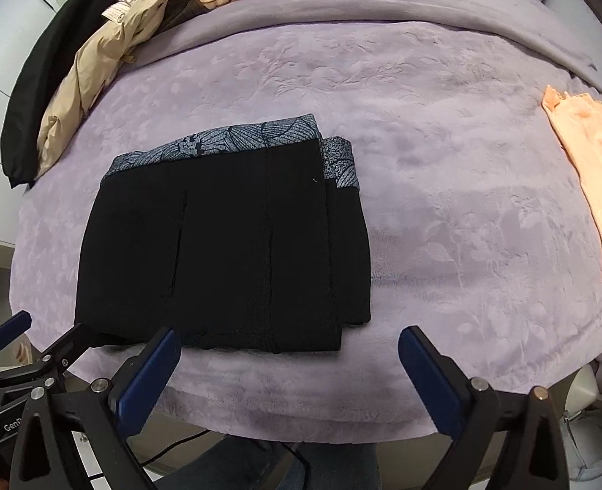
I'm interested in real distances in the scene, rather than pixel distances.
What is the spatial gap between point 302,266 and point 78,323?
224 mm

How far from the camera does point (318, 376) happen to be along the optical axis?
0.209m

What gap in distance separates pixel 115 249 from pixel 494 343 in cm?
38.9

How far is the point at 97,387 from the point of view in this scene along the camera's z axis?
0.190 ft

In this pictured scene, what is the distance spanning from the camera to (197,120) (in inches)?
11.84

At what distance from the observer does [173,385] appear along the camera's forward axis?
22.2 centimetres

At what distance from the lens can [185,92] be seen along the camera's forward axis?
31.7 centimetres

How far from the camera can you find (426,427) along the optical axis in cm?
18.9

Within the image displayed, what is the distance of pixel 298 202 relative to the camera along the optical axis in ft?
0.657

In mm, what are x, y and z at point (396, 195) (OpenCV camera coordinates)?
(93, -48, 238)

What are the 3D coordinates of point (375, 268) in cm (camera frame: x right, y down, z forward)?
(6.8, 2.1, 23.0)

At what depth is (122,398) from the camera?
58mm

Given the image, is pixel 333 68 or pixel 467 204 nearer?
pixel 467 204

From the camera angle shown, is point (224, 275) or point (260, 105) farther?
point (260, 105)

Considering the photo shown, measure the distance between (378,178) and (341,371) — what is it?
0.187 metres

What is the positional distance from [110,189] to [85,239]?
0.063 meters
